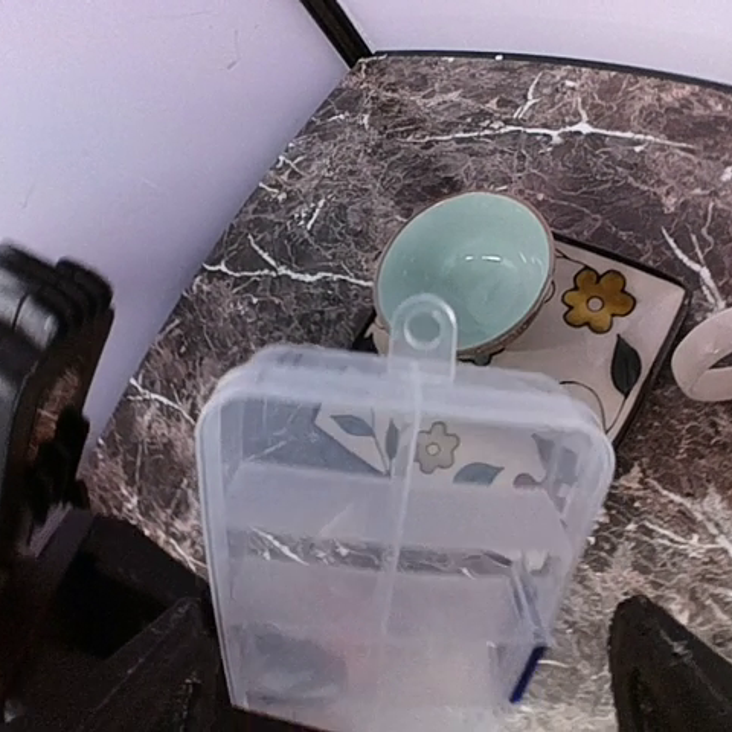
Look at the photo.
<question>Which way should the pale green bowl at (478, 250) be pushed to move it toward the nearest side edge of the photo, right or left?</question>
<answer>right</answer>
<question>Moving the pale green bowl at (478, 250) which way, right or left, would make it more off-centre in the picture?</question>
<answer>right</answer>
